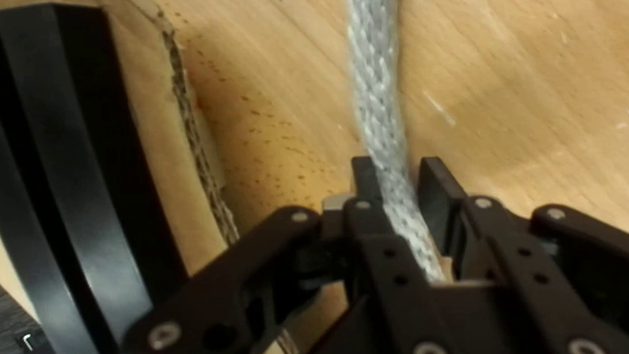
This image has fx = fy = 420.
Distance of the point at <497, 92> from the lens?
about 14.9 cm
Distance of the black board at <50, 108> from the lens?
about 13.3 cm
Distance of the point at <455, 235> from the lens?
about 14.0 cm
